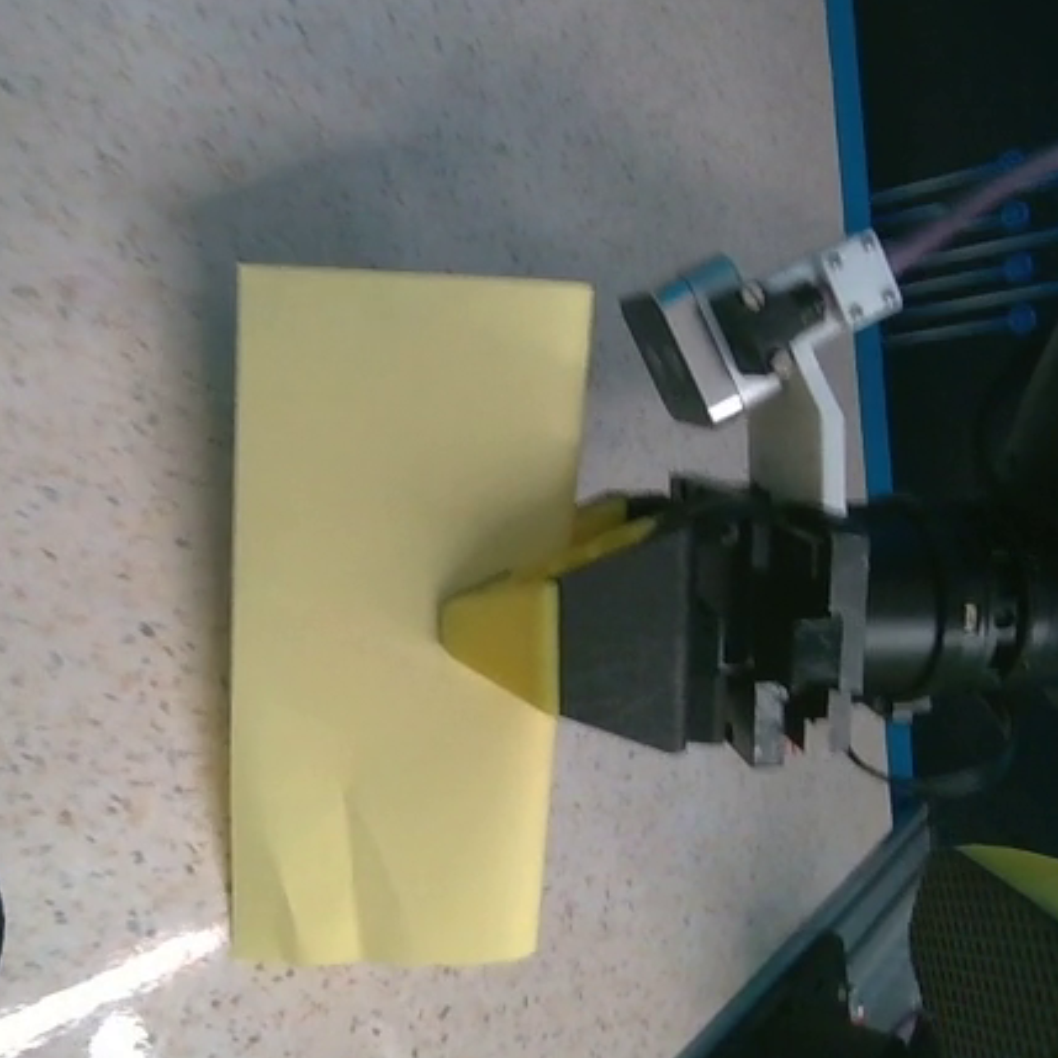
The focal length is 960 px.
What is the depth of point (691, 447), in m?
0.495
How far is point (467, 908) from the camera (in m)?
0.279
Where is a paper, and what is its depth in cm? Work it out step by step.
Pixel: (408, 403)
Endpoints: (399, 963), (415, 278)
Span in the image = √((415 - 399)² + (963 - 278)²) = 685 px
True span ≈ 19.5 cm
Distance = focal length × true span / span in the image = 960 × 19.5 / 685 = 27.3 cm
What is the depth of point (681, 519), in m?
0.245
